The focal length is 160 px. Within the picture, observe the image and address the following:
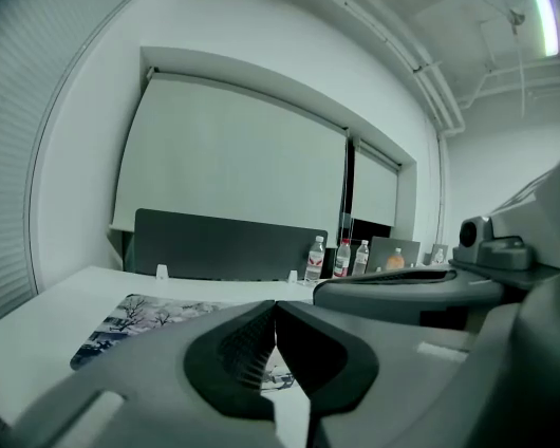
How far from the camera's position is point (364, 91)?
927mm

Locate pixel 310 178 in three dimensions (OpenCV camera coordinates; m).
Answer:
(0.182, -0.277, 0.935)

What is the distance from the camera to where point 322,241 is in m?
0.69

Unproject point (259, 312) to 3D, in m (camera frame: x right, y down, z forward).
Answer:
(-0.012, 0.053, 0.088)

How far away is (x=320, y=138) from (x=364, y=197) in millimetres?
597

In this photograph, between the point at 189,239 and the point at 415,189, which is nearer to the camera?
the point at 189,239

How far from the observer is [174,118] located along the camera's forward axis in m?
0.61

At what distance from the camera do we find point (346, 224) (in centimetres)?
115.0

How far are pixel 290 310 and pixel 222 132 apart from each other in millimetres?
860

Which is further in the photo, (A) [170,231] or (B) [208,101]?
(B) [208,101]

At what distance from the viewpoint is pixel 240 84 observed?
2.354 ft

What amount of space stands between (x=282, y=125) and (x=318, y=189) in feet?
1.45

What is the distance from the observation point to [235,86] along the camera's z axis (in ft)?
2.33

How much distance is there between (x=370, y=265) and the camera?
91.3cm

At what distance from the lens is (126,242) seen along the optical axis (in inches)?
29.31

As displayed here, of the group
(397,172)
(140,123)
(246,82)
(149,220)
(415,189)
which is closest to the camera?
(149,220)

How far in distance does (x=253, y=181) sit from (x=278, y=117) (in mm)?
418

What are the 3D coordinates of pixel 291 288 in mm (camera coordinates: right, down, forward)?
(47, 271, 638)

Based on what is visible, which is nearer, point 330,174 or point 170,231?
point 170,231

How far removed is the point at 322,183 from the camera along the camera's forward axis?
97.5cm

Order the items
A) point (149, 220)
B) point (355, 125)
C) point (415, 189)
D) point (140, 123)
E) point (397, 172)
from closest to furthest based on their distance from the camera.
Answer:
point (149, 220) < point (140, 123) < point (355, 125) < point (415, 189) < point (397, 172)

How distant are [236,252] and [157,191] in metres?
0.47

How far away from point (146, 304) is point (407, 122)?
2287 millimetres
